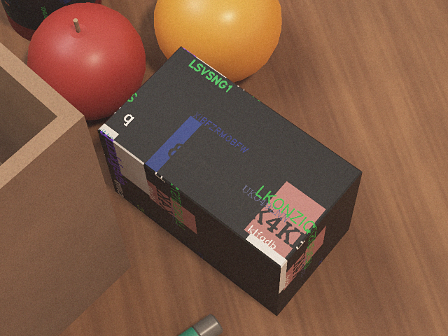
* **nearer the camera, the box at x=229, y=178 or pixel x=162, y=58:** The box at x=229, y=178
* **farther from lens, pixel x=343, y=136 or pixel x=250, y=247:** Pixel x=343, y=136
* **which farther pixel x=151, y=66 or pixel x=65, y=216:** Pixel x=151, y=66
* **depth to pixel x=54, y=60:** 20.9 inches
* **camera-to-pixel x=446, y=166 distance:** 22.1 inches
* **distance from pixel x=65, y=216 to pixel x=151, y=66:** 7.3 inches
